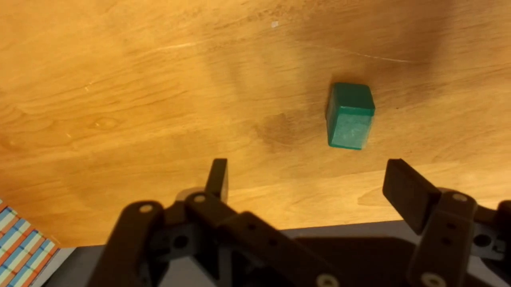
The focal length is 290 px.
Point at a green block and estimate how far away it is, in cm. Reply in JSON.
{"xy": [350, 111], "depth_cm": 18.4}
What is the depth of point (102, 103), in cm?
25.1
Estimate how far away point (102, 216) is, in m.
0.36
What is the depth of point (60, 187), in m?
0.34
